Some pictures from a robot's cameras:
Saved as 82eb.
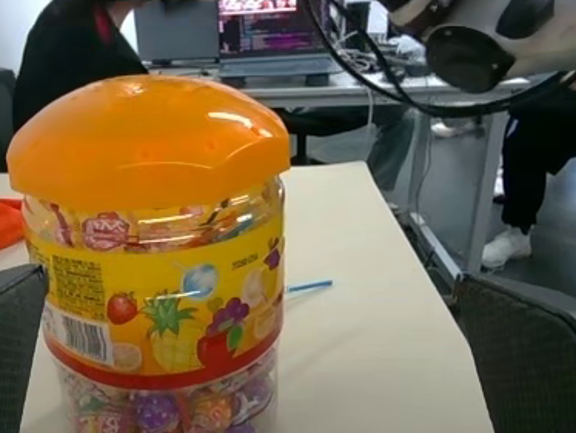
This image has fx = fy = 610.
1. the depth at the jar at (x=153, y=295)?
Approx. 25.7 cm.
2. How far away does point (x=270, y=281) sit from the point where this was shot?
Approx. 28.6 cm.
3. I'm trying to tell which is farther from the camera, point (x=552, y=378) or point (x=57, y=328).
Point (x=57, y=328).
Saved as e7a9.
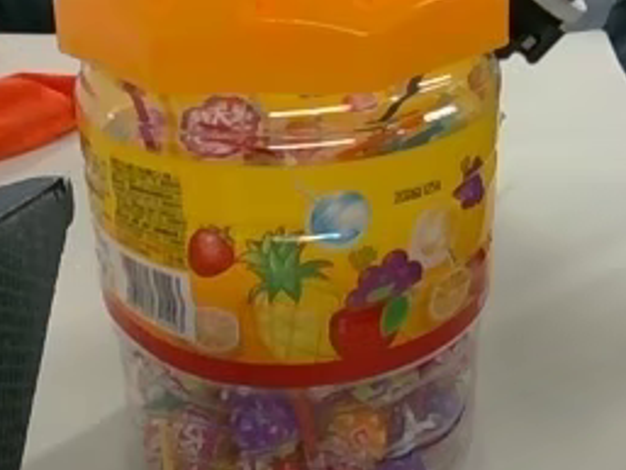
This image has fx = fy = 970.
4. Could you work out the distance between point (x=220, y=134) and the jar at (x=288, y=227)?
Approx. 3.2 cm.
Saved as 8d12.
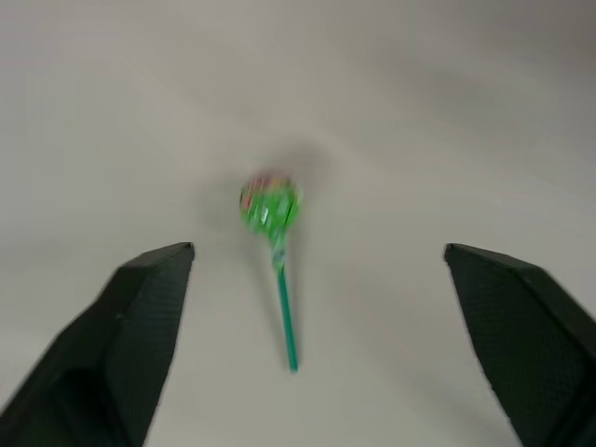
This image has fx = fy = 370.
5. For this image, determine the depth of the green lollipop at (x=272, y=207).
Approx. 15.8 cm.
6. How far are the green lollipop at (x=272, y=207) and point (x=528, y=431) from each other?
Approx. 11.5 cm.
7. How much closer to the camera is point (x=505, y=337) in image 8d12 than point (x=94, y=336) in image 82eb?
19.2 cm.
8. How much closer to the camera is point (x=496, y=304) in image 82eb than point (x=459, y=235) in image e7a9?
19.4 cm.
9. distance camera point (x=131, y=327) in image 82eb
Approx. 26.2 cm.
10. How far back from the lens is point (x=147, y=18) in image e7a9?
Approx. 25.3 cm.
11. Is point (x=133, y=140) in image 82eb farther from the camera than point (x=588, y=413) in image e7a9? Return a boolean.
False
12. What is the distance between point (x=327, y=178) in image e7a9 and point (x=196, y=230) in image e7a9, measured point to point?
Approx. 4.0 cm.
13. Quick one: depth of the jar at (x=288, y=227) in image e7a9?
Approx. 26.5 cm.
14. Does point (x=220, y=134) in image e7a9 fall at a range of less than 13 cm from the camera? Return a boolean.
False
